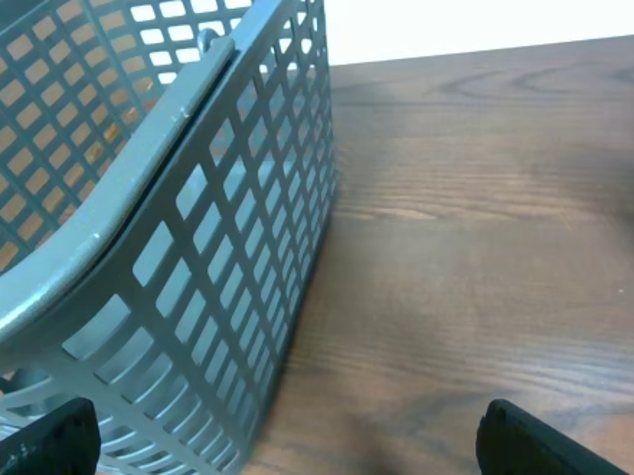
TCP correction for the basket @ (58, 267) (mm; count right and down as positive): -59, -16
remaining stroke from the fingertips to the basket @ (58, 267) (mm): 40
